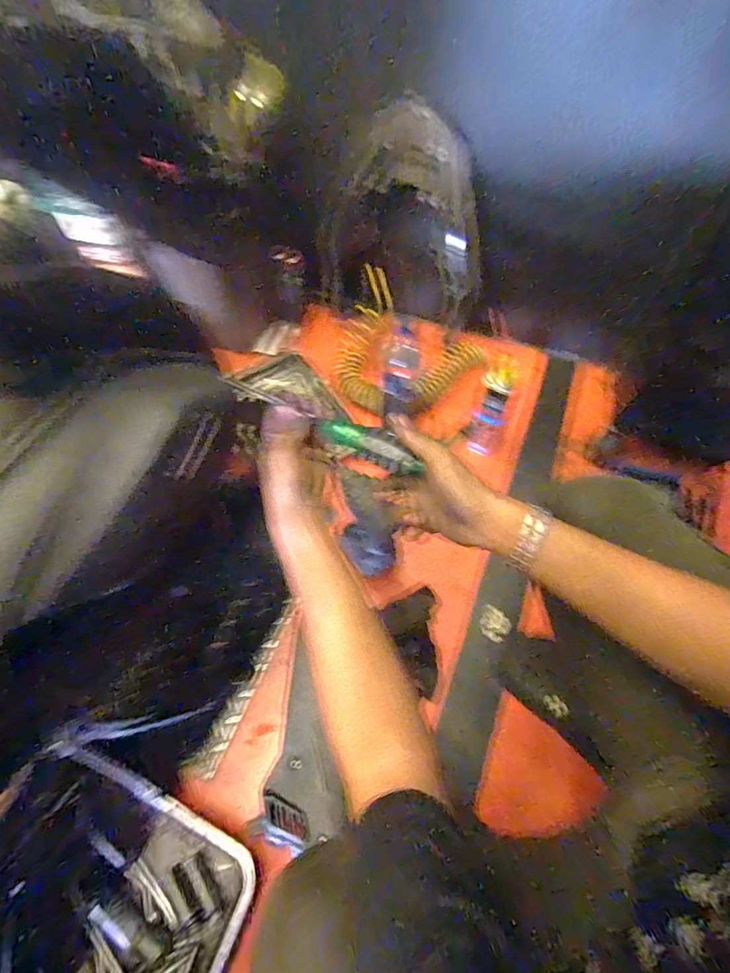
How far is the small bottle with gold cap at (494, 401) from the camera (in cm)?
84.2
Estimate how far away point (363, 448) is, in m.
0.389
